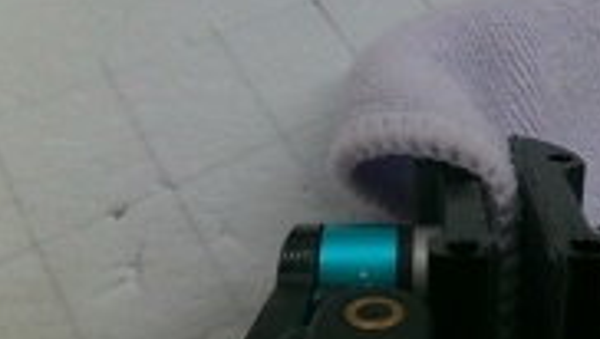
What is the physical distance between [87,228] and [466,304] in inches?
2.36

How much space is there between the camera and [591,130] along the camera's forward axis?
110 millimetres

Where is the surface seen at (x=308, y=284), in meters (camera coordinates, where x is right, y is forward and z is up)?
(0.001, 0.081, -0.013)

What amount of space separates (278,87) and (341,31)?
17 mm

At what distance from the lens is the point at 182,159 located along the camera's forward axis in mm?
117

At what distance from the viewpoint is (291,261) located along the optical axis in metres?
0.082

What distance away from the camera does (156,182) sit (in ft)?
0.376

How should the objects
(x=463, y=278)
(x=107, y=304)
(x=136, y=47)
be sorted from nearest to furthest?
(x=463, y=278) → (x=107, y=304) → (x=136, y=47)

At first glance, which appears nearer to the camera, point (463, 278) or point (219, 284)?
point (463, 278)

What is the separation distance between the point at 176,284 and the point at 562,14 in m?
0.076

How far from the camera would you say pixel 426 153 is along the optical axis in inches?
3.53

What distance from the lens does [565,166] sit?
0.088 m

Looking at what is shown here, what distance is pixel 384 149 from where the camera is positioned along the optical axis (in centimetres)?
9.1

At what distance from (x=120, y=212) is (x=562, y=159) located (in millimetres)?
65

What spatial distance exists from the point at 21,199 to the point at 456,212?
2.58 inches

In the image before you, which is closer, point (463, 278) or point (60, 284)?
point (463, 278)

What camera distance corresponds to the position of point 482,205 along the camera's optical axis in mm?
83

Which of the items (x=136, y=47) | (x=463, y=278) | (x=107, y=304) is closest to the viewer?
(x=463, y=278)

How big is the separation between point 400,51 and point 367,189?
2.3 cm

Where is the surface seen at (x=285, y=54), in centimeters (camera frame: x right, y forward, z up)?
(-0.2, 12.9, 2.0)

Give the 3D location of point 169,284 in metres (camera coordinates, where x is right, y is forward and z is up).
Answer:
(-0.018, 0.106, -0.016)

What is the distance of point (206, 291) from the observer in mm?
106
